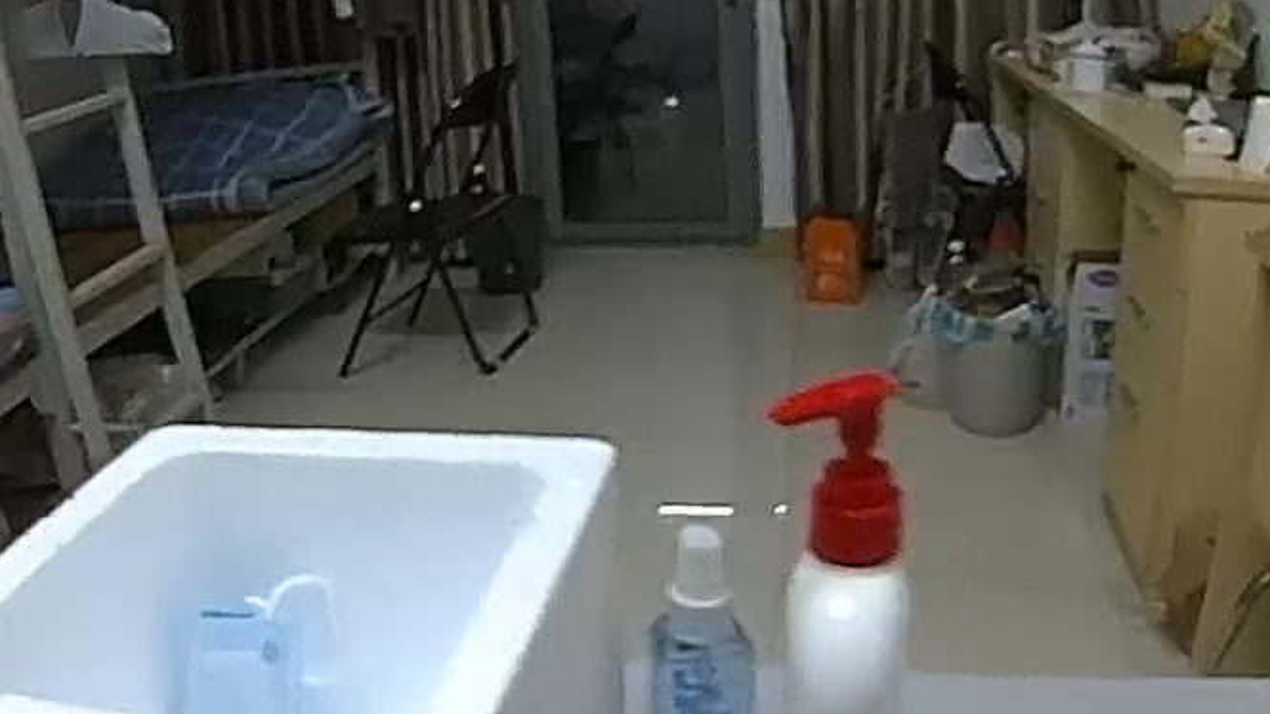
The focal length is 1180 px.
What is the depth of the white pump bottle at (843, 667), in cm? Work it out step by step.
Physical size ~ 3.5 cm
Endpoints: (783, 668), (903, 667)
Size in the image = sqrt((903 - 783)**2 + (668 - 667)**2) = 120 px
Depth = focal length * physical size / size in the image = 1180 * 3.5 / 120 = 34.4 cm
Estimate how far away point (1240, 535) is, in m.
1.331
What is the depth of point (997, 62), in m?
2.997
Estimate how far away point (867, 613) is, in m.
0.320
